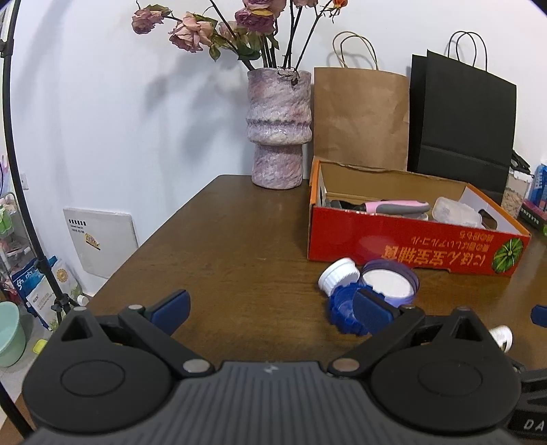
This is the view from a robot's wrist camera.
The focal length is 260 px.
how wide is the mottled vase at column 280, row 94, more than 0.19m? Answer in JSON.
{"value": false}
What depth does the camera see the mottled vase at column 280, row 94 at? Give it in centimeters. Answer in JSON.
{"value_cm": 42}
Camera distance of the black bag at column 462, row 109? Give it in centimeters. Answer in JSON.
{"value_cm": 37}
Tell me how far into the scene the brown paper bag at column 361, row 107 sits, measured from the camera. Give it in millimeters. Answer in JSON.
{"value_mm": 458}
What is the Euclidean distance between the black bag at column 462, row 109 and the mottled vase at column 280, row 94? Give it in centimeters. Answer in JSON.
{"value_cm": 37}
